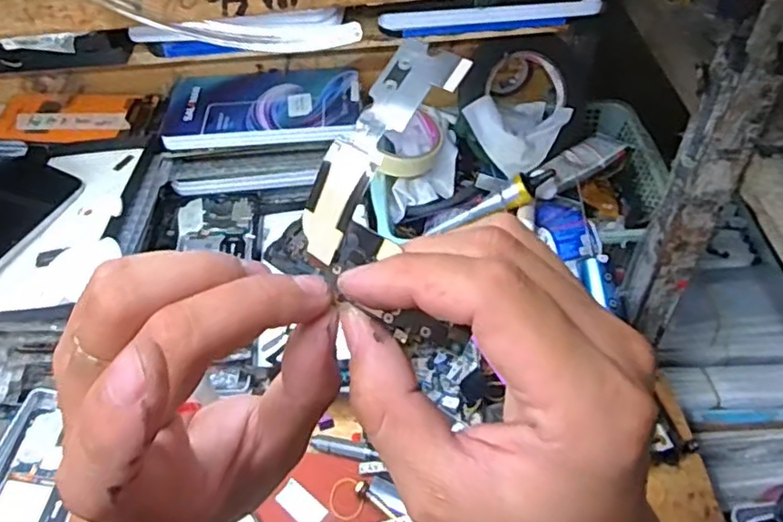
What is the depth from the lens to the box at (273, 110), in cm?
61.5
